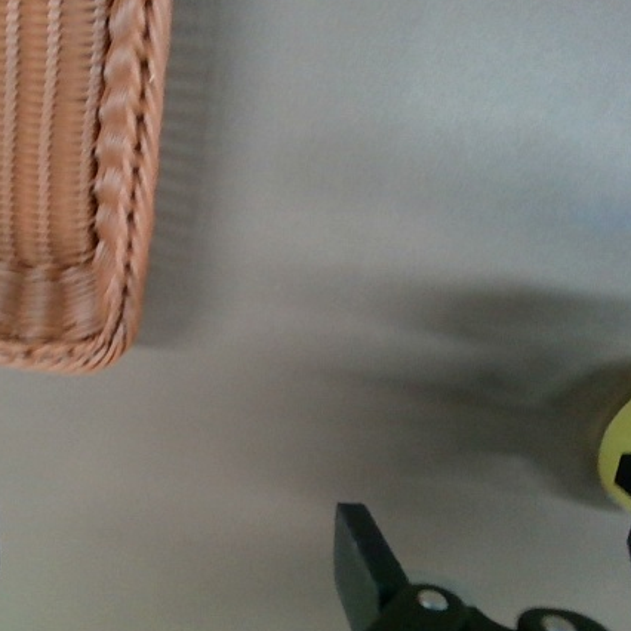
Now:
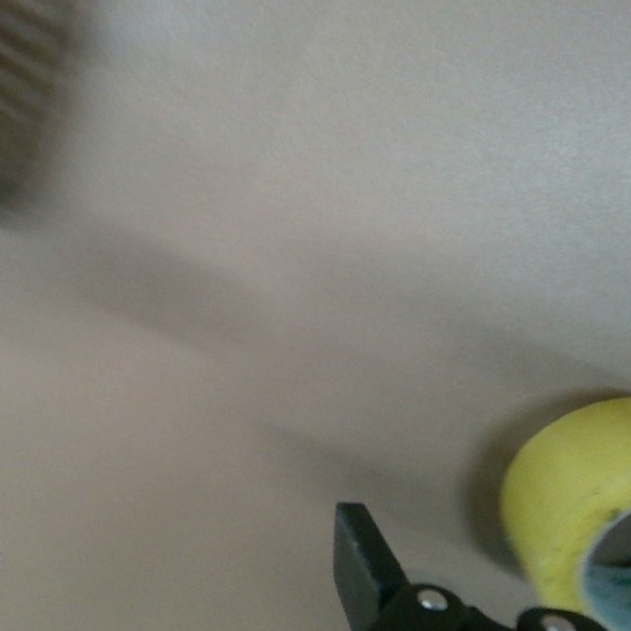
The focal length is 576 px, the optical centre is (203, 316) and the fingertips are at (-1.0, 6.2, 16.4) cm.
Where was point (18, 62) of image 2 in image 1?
[163, 230]
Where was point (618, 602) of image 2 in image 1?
out of view
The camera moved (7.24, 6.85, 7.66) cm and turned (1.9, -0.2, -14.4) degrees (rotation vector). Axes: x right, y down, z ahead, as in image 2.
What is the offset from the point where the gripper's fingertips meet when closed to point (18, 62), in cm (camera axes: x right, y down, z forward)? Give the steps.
In image 1: (163, 230)
Lens distortion: small
With the camera's turn undone = (163, 230) rotated by (-1.9, 0.2, 14.4) degrees = (185, 242)
Disparity in y = 242 - 62 = 180 px
Pixels from centre = 242 - 316 = -74 px
Depth = (focal length * move down - pixels from centre * move ahead) / disparity = (576 * 6.85 - (-74) * 7.66) / 180 = (3945.6 - (-566.84)) / 180 = 4512.44 / 180 = 25.1 cm
Right of the camera = (x - centre x) * depth / focal length = (18 - 203) * 25.1 / 576 = -8.1 cm
Down from the camera = (y - centre y) * depth / focal length = (62 - 316) * 25.1 / 576 = -11.1 cm
From the fingertips = (right, down, depth) - fingertips = (-8.1, -11.1, 25.1) - (-1.0, 6.2, 16.4) = (-7.1, -17.3, 8.7) cm
Would closing now pinch that exact spot? no
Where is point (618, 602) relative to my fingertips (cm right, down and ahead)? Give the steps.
In image 1: out of view, so can't triangulate
Depth by eye ~ 25.4 cm
Right of the camera ~ 18.5 cm
Down from the camera ~ 12.8 cm
From the fingertips = (right, down, depth) - fingertips = (18.5, 12.8, 25.4) - (-1.0, 6.2, 16.4) = (19.5, 6.6, 9.0) cm
Would closing now pinch that exact spot? no
